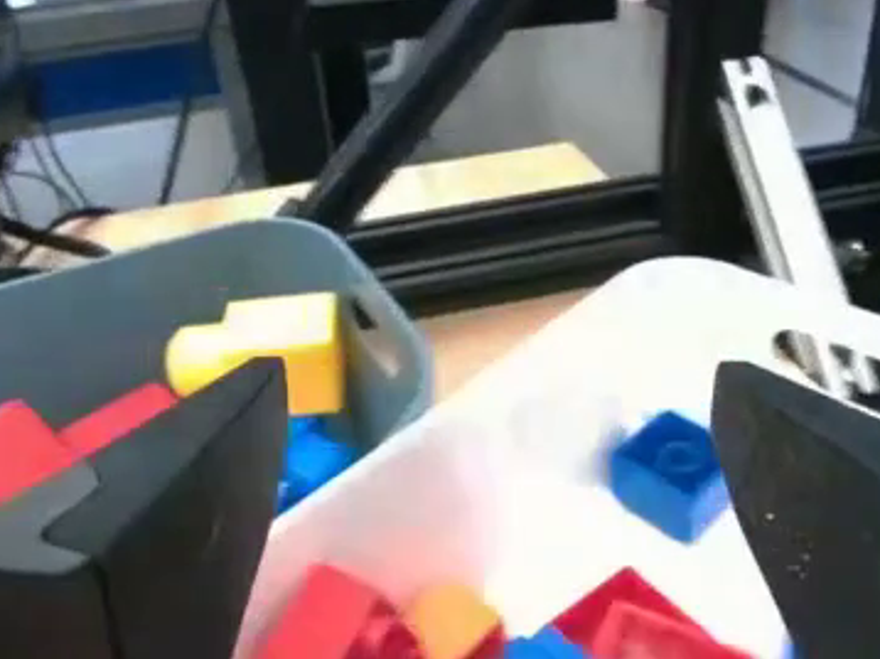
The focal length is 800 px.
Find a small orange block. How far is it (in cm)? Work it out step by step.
Location: (455, 625)
Opposite edges: (422, 646), (502, 631)
Apparent size = √((502 − 422)² + (646 − 631)²) = 81 px
Physical size ≈ 2.1 cm
Depth = focal length × physical size ÷ apparent size = 800 × 2.1 ÷ 81 = 20.7 cm
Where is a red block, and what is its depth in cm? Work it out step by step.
Location: (340, 650)
Opposite edges: (264, 634), (411, 634)
Apparent size = 411 − 264 = 147 px
Physical size ≈ 3.5 cm
Depth = focal length × physical size ÷ apparent size = 800 × 3.5 ÷ 147 = 19.0 cm
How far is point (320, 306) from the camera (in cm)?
28.1
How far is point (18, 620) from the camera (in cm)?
4.8
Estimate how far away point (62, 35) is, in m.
1.689
